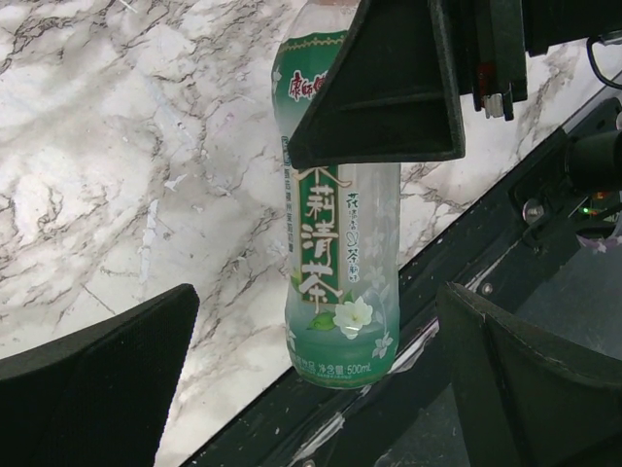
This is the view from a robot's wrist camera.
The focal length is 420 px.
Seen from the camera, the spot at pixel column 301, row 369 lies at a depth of 230 mm.
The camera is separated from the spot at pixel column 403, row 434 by 394 mm.
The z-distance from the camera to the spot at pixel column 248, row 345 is 345 mm.
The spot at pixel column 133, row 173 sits 314 mm from the camera.
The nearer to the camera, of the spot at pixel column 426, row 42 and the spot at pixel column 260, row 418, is the spot at pixel column 426, row 42.
